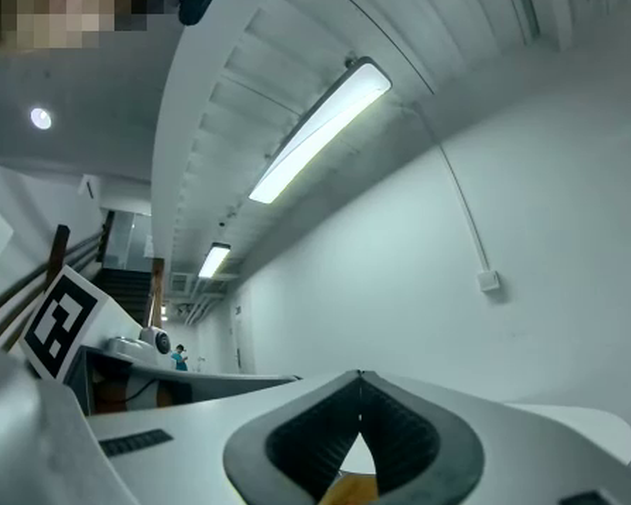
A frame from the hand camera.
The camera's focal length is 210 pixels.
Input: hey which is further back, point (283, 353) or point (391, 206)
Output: Point (283, 353)
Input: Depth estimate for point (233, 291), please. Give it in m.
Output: 3.92 m
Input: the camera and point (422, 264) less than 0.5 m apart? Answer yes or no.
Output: No
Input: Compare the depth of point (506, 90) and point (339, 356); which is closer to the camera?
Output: Point (506, 90)
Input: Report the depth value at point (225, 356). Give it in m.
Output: 4.34 m
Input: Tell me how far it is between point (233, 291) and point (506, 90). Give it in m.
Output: 4.36 m
